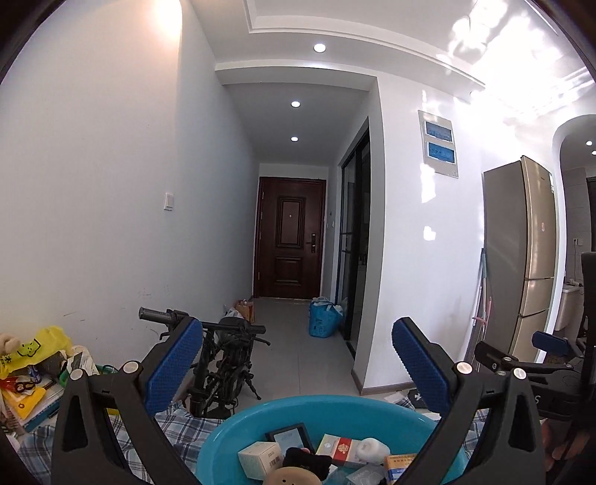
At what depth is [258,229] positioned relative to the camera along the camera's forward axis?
407.9 cm

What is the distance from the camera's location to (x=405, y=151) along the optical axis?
1.35 m

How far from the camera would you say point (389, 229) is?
1.38 m

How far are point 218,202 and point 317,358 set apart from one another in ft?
5.72

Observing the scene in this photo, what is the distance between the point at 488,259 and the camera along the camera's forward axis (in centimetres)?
134.3

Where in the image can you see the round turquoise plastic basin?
[246, 417]

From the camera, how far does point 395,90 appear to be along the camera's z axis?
1319 millimetres

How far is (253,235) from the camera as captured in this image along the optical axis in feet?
12.92

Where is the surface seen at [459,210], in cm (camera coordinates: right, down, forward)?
(120.4, -30.4, 137.2)

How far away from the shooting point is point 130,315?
0.79 metres

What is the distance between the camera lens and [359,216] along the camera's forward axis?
2.31m

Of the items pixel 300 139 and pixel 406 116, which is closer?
pixel 406 116

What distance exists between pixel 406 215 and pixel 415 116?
2.590 feet

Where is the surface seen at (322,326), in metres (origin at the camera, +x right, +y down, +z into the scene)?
(0.292, 0.861, 2.557)

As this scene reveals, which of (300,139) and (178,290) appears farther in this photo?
(300,139)

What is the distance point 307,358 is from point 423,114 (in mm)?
2357

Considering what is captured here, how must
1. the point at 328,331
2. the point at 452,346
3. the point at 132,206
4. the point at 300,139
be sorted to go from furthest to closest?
the point at 300,139 → the point at 328,331 → the point at 452,346 → the point at 132,206

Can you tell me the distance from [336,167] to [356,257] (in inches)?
63.65
